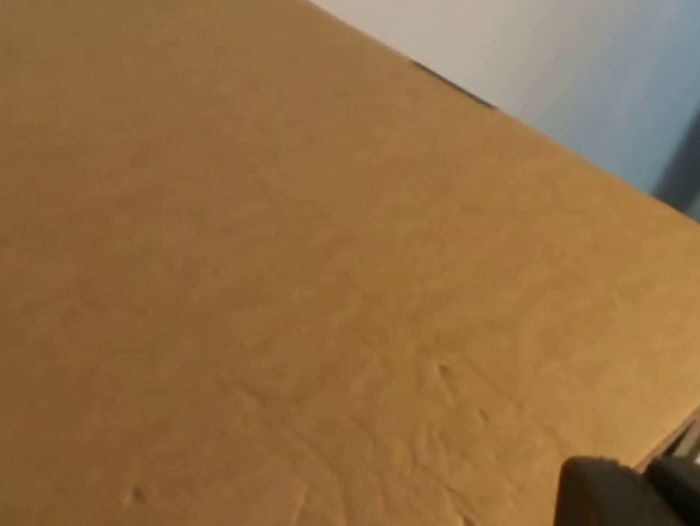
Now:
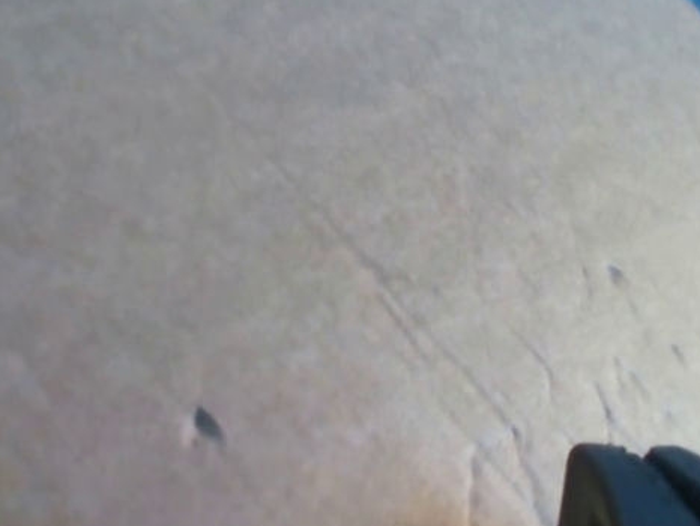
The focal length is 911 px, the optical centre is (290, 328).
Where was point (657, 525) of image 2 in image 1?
on the gripper
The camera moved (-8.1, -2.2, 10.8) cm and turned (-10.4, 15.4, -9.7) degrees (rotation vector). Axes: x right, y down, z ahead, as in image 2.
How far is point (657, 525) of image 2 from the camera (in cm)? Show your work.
In image 1: it moves with the camera, so can't triangulate
Depth by eye: about 9.4 cm
